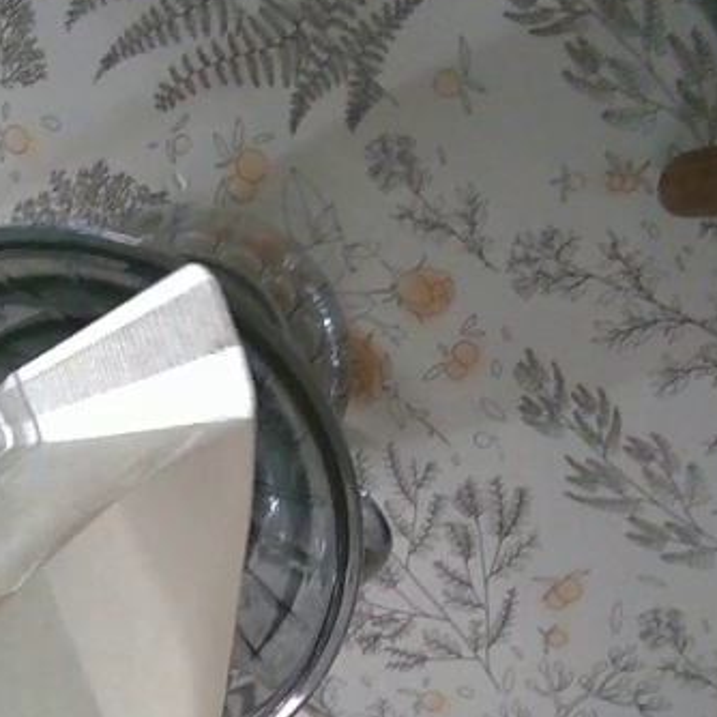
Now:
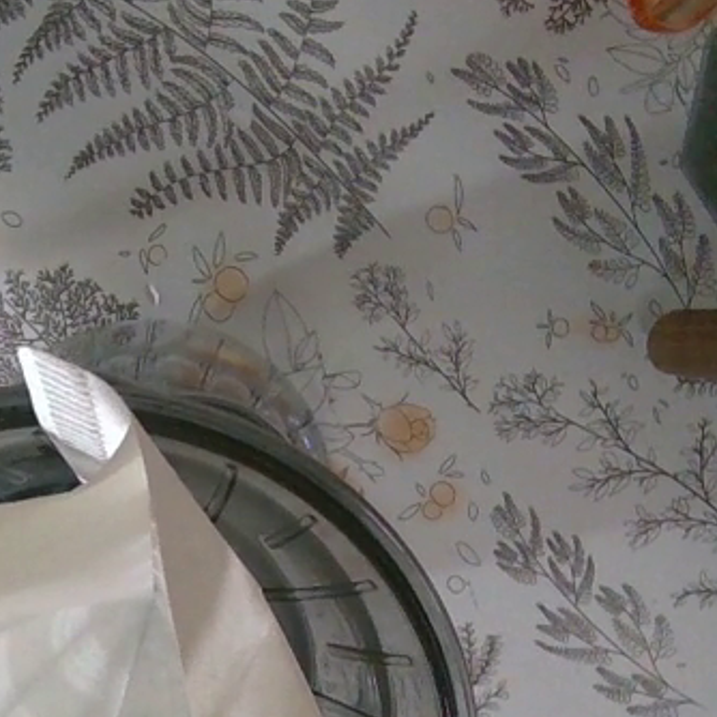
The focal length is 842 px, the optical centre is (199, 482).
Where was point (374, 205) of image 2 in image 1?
[382, 76]
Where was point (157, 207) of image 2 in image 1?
[179, 99]
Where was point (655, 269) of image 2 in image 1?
[673, 112]
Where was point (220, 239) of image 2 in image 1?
[238, 124]
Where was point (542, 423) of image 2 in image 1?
[560, 279]
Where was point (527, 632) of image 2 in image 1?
[555, 483]
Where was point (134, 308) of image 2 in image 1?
[164, 196]
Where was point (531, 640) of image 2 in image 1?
[560, 491]
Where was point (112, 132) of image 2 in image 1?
[133, 31]
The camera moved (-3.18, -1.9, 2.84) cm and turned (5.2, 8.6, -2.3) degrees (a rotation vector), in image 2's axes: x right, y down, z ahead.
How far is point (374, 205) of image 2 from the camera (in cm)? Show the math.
In image 1: (382, 76)
Lens distortion: small
With the camera's turn undone = (382, 76) rotated by (-5.2, -8.6, 2.3) degrees = (262, 179)
Shift in x = 262 - 374 = -112 px
Pixels from centre = 262 - 199 = 63 px
Depth = (focal length × move right - pixels from centre × move ahead) / shift = (842 × (-3.18) - 63 × 2.84) / (-112) = (-2677.56 - 178.92) / (-112) = -2856.48 / (-112) = 25.5 cm
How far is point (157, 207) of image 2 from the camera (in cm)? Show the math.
In image 1: (179, 99)
Lens distortion: small
With the camera's turn undone = (179, 99) rotated by (-5.2, -8.6, 2.3) degrees = (68, 181)
Shift in x = 68 - 157 = -89 px
Pixels from centre = 68 - 199 = -131 px
Depth = (focal length × move right - pixels from centre × move ahead) / shift = (842 × (-3.18) - (-131) × 2.84) / (-89) = (-2677.56 - (-372.04)) / (-89) = -2305.52 / (-89) = 25.9 cm
